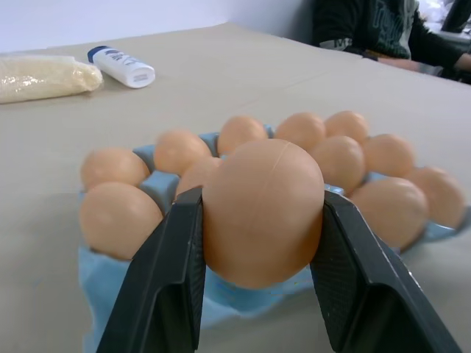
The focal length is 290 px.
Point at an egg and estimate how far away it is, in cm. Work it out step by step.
Location: (263, 195)
Opposite edges: (203, 214), (321, 214)
Span in pixels = 321 - 203 = 118 px
Real span ≈ 3.3 cm
Distance = focal length * real span / span in pixels = 290 * 3.3 / 118 = 8.1 cm
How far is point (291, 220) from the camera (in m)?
0.076
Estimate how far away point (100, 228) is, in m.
0.143
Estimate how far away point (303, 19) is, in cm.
92.5
